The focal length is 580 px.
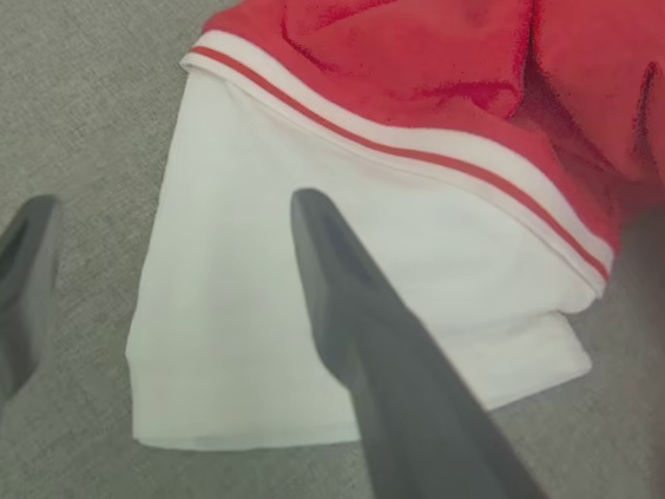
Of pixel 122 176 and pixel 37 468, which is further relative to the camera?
pixel 122 176

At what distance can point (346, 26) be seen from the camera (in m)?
0.198

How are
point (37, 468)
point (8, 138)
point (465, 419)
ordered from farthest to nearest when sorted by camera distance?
point (8, 138) > point (37, 468) > point (465, 419)

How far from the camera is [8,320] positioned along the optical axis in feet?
0.238

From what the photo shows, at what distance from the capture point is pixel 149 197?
7.44 inches

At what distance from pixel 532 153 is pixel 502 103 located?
0.020 metres

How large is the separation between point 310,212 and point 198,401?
0.325 ft

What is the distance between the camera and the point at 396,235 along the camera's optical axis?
0.602 feet

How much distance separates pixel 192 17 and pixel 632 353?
0.192 m

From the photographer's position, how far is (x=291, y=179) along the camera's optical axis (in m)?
0.193

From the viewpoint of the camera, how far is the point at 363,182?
0.189 m

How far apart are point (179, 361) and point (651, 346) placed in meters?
0.149

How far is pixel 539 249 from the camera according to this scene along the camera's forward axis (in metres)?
0.188

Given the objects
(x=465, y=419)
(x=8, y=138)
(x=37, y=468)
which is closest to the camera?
(x=465, y=419)

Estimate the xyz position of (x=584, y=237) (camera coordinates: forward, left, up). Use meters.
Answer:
(0.194, -0.074, 0.005)

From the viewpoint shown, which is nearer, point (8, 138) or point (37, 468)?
point (37, 468)

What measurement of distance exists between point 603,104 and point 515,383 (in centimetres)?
8.6

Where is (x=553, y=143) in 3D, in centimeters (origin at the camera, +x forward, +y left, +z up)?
(20.0, -6.9, 3.5)

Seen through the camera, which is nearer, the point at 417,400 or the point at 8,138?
the point at 417,400

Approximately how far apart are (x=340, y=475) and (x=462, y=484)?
0.120 meters

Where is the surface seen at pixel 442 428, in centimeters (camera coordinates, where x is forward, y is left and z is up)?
(6.9, -1.1, -1.9)

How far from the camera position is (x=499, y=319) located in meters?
0.189

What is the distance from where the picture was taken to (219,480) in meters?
0.170
